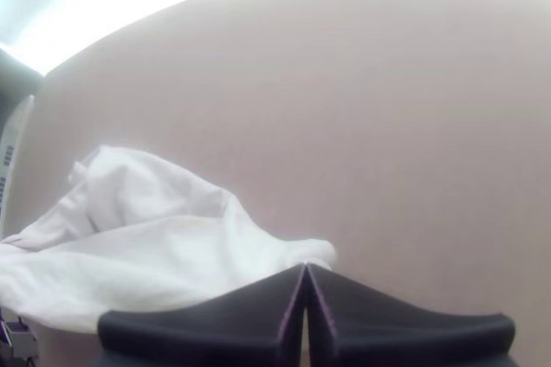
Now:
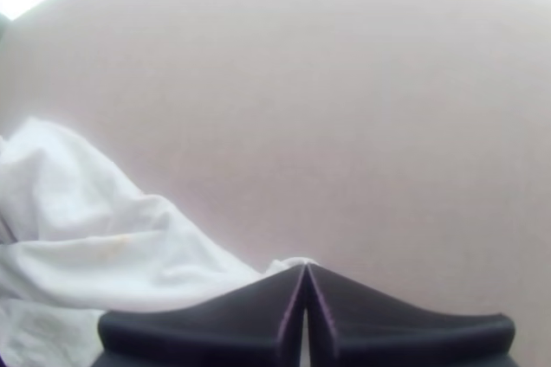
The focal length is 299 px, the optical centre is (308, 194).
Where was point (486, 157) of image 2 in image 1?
[449, 123]
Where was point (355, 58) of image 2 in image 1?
[348, 73]
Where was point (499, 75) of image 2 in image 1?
[454, 64]
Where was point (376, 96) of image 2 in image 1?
[365, 96]
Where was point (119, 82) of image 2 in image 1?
[179, 112]
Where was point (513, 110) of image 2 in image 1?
[467, 86]
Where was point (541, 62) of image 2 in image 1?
[490, 45]
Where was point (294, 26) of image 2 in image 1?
[304, 56]
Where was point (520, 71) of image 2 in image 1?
[472, 56]
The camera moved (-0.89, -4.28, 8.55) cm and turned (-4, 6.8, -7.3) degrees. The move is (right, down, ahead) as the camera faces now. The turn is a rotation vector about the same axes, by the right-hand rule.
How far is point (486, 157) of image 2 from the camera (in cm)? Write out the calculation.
Same point in image 1: (449, 123)
Lens distortion: too large to triangulate
Depth ≈ 16.7 cm
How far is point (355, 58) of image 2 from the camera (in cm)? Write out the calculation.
Same point in image 1: (348, 73)
Lens distortion: too large to triangulate
Depth ≈ 19.1 cm
